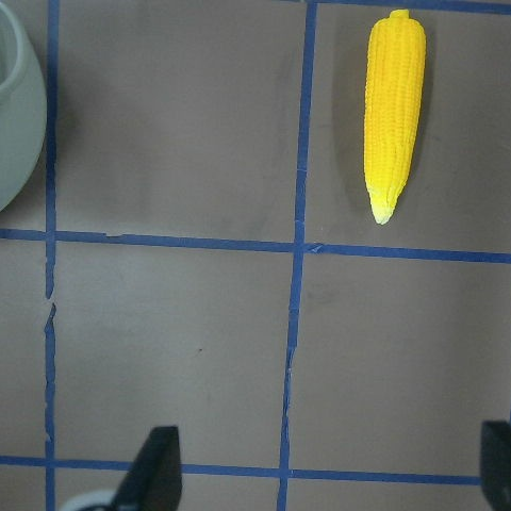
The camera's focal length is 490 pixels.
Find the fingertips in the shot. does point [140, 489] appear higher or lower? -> lower
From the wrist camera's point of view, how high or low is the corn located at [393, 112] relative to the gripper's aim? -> 15.6cm up
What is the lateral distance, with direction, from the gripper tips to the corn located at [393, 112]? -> 7.5cm right
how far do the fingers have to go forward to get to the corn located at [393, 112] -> 29.2cm
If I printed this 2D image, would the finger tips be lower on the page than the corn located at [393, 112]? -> yes
